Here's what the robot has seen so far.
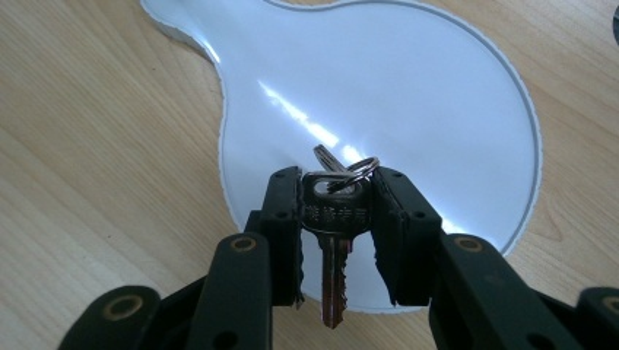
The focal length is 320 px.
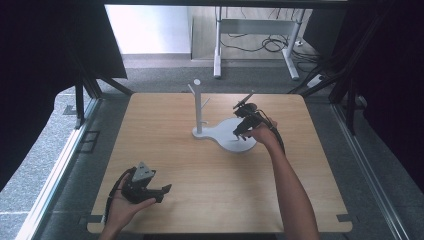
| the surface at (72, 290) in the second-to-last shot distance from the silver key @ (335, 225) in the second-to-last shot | 17.9cm |
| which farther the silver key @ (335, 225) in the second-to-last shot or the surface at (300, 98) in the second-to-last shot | the surface at (300, 98) in the second-to-last shot |
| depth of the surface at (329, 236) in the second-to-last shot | 8.6cm |
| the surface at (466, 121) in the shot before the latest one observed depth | 16.9cm |
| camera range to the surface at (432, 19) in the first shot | 17.5cm |
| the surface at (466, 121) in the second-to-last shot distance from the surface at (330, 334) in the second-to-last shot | 13.6cm |
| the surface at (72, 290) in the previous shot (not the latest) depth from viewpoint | 18.0cm |
